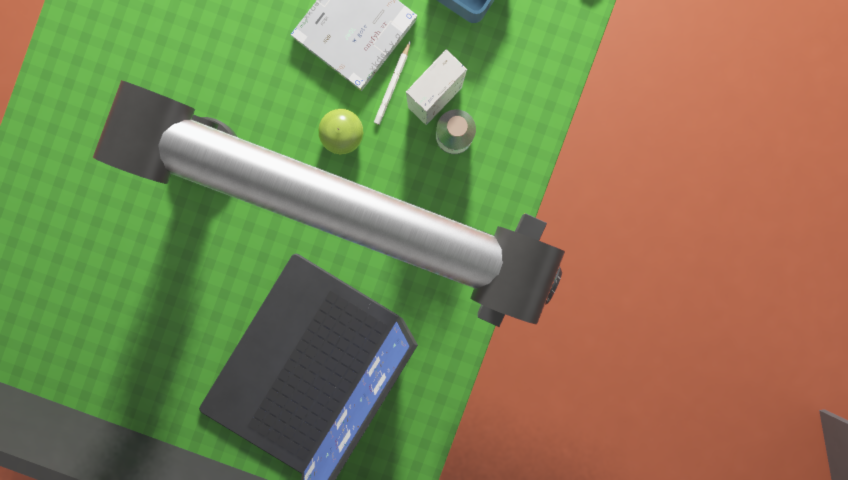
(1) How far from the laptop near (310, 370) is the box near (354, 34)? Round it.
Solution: approximately 2 ft
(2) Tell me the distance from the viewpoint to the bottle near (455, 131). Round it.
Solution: approximately 4 ft
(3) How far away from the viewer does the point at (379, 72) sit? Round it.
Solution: approximately 4 ft
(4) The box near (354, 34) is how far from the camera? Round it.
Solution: approximately 4 ft
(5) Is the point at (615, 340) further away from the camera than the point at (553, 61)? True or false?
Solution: true
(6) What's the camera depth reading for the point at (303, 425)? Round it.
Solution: approximately 4 ft
